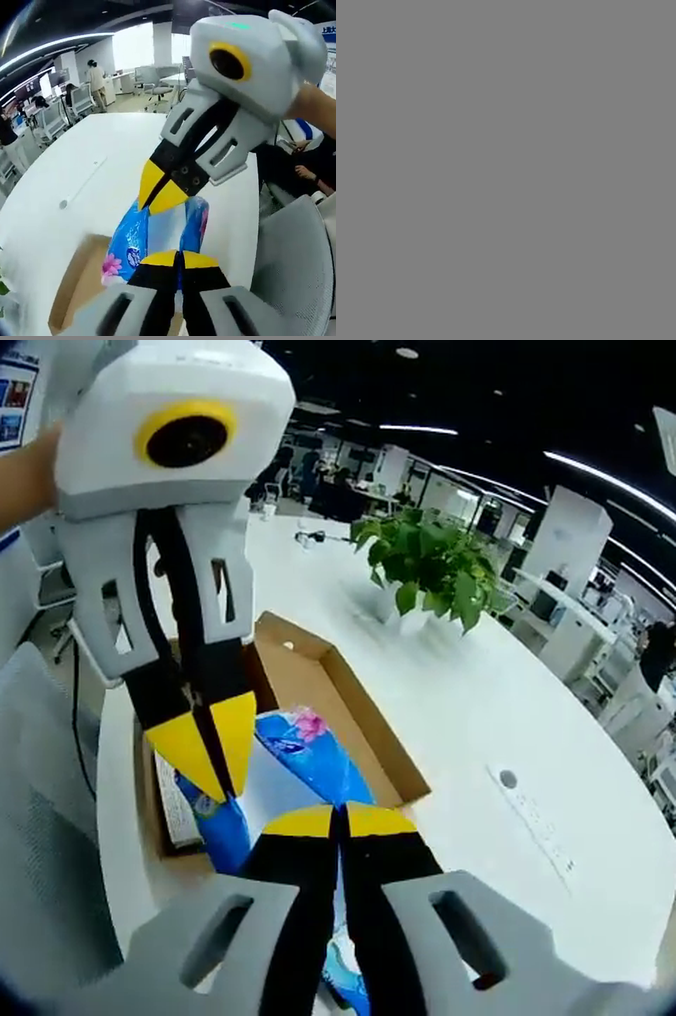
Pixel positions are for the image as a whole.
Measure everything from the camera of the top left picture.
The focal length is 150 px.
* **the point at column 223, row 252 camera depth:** 27 centimetres
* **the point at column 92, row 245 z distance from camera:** 28 centimetres
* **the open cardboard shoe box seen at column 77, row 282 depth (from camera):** 22 centimetres
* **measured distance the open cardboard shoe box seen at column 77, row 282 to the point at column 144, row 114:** 86 centimetres
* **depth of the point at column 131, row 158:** 55 centimetres
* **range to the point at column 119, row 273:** 10 centimetres
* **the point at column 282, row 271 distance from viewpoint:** 18 centimetres
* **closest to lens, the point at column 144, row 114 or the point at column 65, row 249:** the point at column 65, row 249
